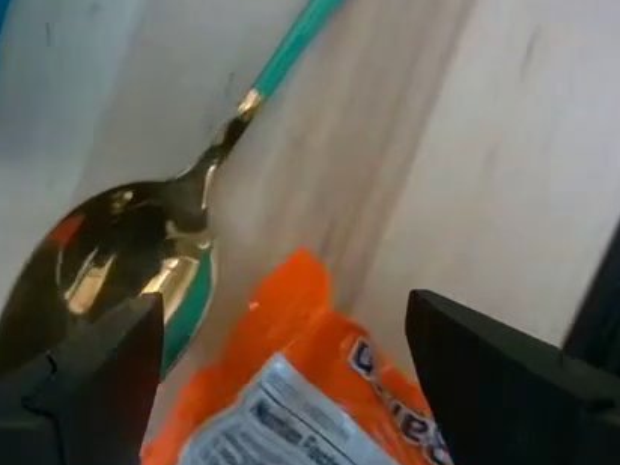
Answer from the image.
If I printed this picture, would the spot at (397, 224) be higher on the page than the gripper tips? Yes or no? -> yes
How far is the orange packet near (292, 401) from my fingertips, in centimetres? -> 2.1 cm
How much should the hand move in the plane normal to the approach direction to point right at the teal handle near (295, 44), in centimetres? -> right by 0.3 cm, up by 5.6 cm
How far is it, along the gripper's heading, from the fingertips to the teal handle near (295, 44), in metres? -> 0.028 m
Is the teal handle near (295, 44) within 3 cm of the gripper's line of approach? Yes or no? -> no
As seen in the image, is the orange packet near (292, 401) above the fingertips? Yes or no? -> no
